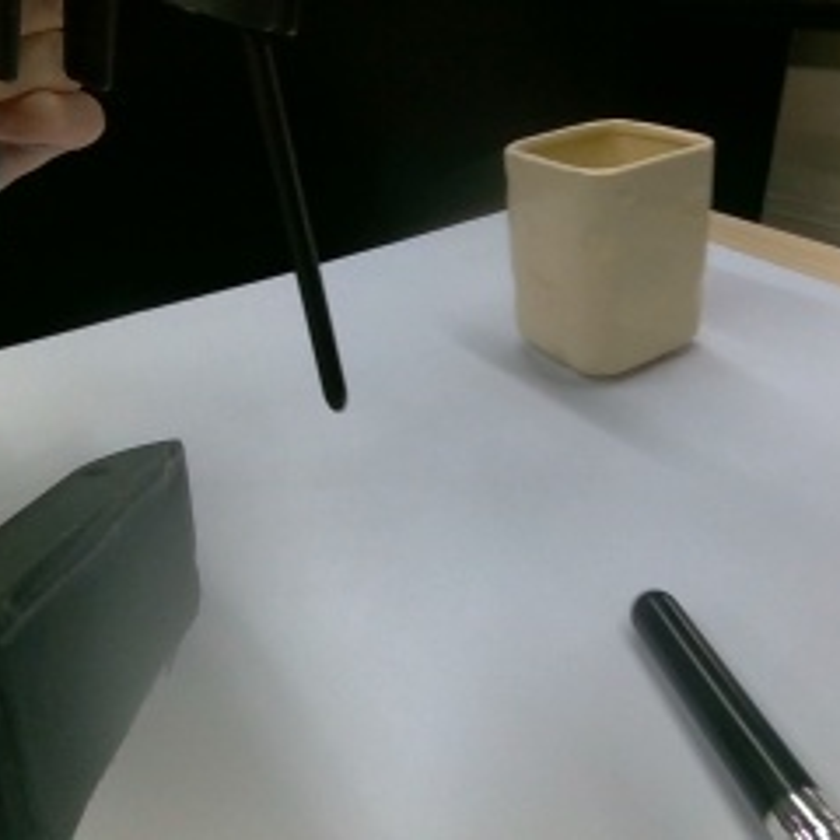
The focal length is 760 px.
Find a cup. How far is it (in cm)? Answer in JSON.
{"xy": [610, 176], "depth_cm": 32.9}
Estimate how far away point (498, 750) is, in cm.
22.0
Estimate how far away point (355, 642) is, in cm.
25.9
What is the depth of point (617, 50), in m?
1.087
